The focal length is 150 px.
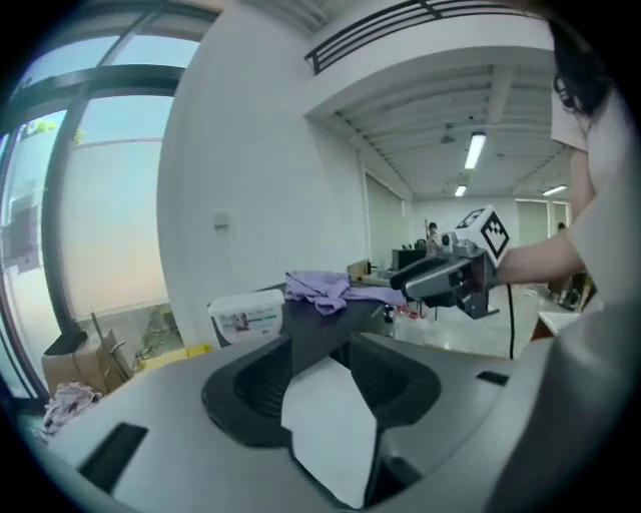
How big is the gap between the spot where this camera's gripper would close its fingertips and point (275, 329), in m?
0.270

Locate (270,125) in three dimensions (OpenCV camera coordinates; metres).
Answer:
(-0.403, -1.144, 1.008)

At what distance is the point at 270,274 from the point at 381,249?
8.562ft

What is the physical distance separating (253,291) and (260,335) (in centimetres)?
78.7

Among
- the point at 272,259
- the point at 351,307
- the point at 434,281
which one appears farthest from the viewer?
the point at 272,259

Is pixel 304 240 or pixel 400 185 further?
pixel 400 185

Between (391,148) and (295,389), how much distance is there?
11.029 feet

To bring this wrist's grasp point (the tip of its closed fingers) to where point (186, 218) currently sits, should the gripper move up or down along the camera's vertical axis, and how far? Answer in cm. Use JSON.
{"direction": "up", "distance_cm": 29.0}

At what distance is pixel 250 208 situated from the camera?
983 millimetres

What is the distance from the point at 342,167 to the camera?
178.0cm

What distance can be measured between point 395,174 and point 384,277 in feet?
9.049

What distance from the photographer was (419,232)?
4.251 m

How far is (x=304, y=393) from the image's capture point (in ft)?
0.710

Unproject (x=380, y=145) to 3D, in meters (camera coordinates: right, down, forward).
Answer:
(1.094, -2.028, 2.202)

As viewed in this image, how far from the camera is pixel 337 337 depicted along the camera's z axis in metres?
0.323

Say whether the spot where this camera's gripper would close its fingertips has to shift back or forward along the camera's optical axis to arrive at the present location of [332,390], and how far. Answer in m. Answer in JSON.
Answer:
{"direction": "forward", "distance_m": 0.117}

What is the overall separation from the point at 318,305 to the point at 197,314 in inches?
32.60

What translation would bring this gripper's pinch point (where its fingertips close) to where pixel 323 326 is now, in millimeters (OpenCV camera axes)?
(4, 118, 262)

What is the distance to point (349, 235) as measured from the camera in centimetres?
192.5

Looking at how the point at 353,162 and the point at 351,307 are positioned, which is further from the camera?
the point at 353,162

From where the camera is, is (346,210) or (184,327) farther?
(346,210)

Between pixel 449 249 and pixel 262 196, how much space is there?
114.1 centimetres

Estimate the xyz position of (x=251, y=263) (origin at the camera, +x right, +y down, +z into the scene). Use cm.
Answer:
(-46.7, 2.2, 101.4)

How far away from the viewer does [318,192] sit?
1483 millimetres

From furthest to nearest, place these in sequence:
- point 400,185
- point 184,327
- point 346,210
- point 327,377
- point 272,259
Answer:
1. point 400,185
2. point 346,210
3. point 272,259
4. point 184,327
5. point 327,377

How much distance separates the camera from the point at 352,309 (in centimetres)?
45.0

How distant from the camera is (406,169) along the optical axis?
2.996 m
